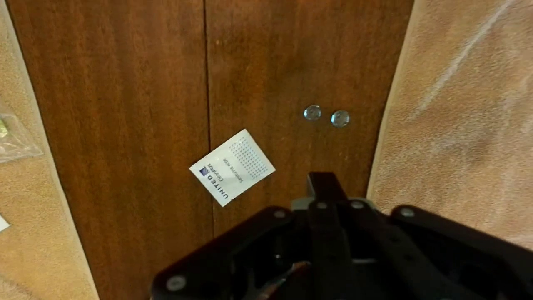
From the image, the width of the white wipe packet at pixel 235,166 is estimated at 7.9 cm.
The camera is separated from the plastic bag at pixel 19,147 by 31.2 cm.
